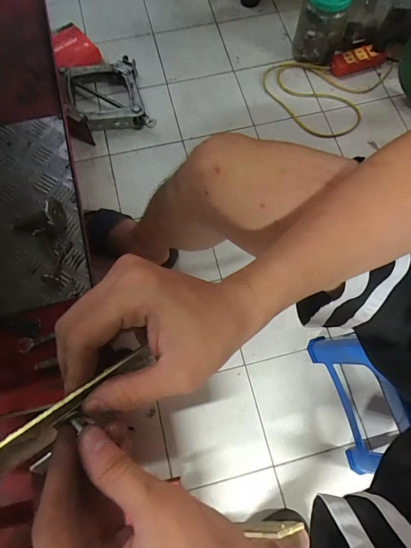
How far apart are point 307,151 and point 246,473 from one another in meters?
0.614

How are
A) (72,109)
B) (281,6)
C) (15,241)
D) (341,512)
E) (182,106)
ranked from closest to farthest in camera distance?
1. (341,512)
2. (15,241)
3. (72,109)
4. (182,106)
5. (281,6)

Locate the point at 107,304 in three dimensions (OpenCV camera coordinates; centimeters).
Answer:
(-5.1, 1.6, 17.4)

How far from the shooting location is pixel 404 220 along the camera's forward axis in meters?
0.254

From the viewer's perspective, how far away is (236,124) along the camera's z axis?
0.919 m

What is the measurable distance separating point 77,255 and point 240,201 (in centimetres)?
39.1

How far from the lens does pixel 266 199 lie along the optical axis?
11.87 inches

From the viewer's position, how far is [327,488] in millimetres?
658

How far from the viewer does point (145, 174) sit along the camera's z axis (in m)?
0.857

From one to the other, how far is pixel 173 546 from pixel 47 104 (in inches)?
30.37

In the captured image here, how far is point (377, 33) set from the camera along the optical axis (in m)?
0.907

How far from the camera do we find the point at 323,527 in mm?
361

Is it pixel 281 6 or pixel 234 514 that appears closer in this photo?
pixel 234 514

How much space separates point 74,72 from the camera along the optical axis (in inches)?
32.60

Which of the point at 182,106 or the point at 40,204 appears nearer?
the point at 40,204

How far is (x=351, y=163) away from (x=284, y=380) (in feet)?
1.698

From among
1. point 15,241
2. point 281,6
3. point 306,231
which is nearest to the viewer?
point 306,231

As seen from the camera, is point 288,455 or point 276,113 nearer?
point 288,455

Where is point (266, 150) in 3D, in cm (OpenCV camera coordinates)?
(5.6, -11.5, 31.1)

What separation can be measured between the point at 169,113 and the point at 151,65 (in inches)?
6.66

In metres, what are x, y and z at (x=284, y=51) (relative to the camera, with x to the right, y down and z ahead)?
(0.230, -0.647, 0.977)

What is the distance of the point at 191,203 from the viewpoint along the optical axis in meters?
0.362

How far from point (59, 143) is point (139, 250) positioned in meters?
0.255
